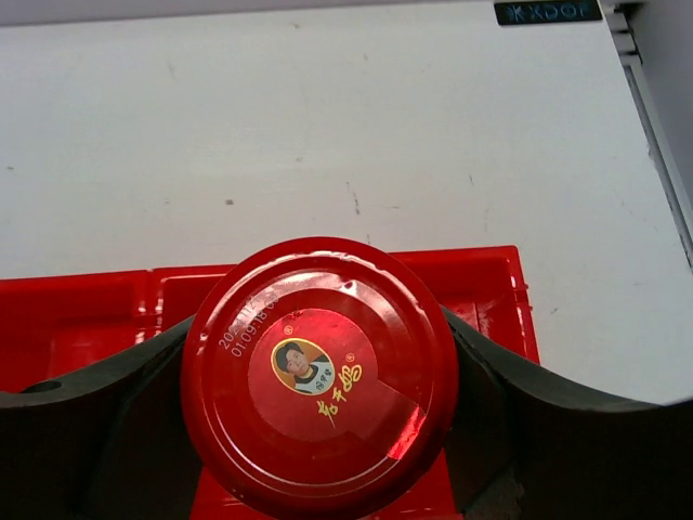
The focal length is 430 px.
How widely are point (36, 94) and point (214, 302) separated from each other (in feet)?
1.456

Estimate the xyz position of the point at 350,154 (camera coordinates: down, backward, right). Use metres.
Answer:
(-0.102, -0.387, 0.003)

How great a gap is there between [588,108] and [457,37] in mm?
147

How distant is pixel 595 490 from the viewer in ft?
0.177

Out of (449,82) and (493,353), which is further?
(449,82)

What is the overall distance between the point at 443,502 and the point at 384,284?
0.225m

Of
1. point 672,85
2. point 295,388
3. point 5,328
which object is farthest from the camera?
point 672,85

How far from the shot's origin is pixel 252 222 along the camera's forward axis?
1.202 ft

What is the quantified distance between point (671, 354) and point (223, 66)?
18.56 inches

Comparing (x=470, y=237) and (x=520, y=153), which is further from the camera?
(x=520, y=153)

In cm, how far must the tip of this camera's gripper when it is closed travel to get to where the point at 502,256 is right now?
16.8

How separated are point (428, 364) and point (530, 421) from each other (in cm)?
3.1

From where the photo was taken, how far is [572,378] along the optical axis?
1.072 ft

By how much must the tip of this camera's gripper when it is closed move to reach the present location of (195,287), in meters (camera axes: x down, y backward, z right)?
(-0.003, -0.122, -0.091)

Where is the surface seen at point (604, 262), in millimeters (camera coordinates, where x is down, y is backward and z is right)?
(-3, -355, 218)

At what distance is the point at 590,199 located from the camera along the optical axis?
14.68 inches

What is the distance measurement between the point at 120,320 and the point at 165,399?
27.5cm

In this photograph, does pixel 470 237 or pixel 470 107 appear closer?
pixel 470 237

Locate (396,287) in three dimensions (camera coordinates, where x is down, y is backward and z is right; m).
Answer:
(0.005, -0.099, 0.012)

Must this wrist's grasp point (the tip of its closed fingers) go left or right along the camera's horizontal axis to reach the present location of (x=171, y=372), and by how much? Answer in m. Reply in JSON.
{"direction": "left", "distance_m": 0.035}

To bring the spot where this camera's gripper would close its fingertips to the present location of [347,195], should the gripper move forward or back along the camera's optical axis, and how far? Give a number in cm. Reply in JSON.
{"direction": "forward", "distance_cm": 22.5}

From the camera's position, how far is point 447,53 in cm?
42.2

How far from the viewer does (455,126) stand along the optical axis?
396mm

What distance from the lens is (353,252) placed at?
10.3 centimetres

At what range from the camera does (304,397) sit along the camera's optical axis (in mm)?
94

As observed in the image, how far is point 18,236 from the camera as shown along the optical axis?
14.28 inches

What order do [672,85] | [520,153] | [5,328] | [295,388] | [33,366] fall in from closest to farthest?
[295,388] → [5,328] → [33,366] → [520,153] → [672,85]
